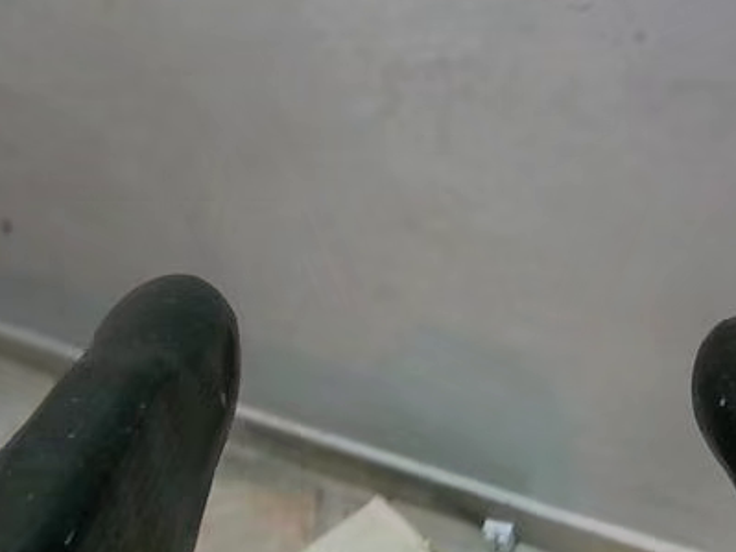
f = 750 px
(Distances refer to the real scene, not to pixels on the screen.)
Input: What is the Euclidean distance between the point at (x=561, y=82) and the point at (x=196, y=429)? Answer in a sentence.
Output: The vector from the point at (x=561, y=82) to the point at (x=196, y=429) has a length of 509 mm.
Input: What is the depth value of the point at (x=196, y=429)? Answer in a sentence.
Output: The image puts the point at (x=196, y=429) at a depth of 86 mm.
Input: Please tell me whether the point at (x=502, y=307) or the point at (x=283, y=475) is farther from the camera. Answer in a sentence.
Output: Ranking the point at (x=502, y=307) and the point at (x=283, y=475) by depth, the farther comes out as the point at (x=283, y=475).
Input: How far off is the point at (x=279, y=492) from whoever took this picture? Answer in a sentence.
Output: The image puts the point at (x=279, y=492) at a depth of 1033 mm.
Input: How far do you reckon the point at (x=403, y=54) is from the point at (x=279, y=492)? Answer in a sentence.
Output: The real-world distance between the point at (x=403, y=54) and the point at (x=279, y=492) is approximately 665 mm.
